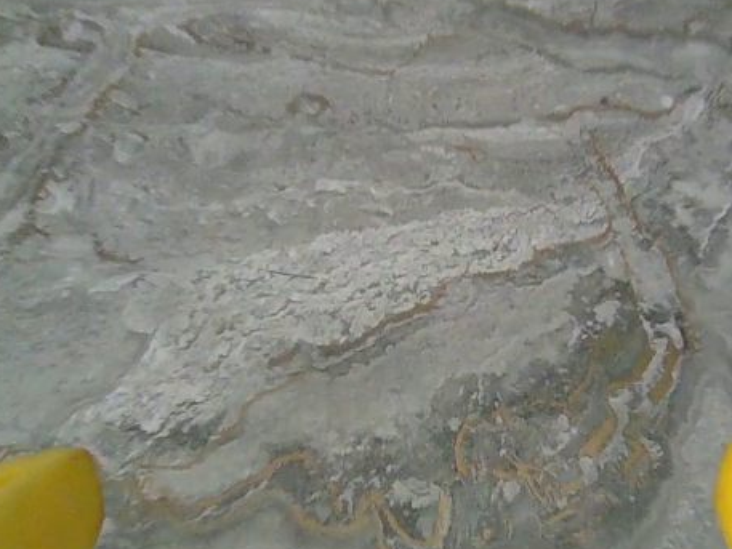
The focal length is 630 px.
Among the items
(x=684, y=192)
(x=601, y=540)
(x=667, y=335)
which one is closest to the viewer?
(x=601, y=540)

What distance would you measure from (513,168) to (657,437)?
0.09m

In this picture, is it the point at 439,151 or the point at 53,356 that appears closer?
the point at 53,356

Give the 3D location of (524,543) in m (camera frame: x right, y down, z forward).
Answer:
(0.037, 0.063, 0.147)

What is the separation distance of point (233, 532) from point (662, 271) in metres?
0.14

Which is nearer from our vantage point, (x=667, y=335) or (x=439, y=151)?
(x=667, y=335)

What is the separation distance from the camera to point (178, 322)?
0.595ft

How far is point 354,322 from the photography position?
0.18 meters

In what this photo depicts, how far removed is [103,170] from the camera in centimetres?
21.0

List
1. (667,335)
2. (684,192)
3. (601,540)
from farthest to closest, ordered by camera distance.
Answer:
(684,192), (667,335), (601,540)

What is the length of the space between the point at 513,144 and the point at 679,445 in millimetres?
103

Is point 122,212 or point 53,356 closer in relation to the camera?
point 53,356

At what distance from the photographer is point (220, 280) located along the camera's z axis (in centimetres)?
18.7

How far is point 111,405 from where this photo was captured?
0.562 feet

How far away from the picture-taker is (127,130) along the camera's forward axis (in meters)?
0.22

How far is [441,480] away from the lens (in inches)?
6.12

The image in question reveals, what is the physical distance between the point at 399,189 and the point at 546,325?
62 mm

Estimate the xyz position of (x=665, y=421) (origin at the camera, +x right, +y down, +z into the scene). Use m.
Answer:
(0.076, 0.038, 0.157)

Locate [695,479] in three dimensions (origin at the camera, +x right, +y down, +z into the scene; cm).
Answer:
(8.1, 5.0, 15.0)

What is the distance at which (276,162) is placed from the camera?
0.21 meters

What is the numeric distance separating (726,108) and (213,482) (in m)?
0.20

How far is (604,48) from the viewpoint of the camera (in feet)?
0.72

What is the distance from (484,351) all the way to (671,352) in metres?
0.05
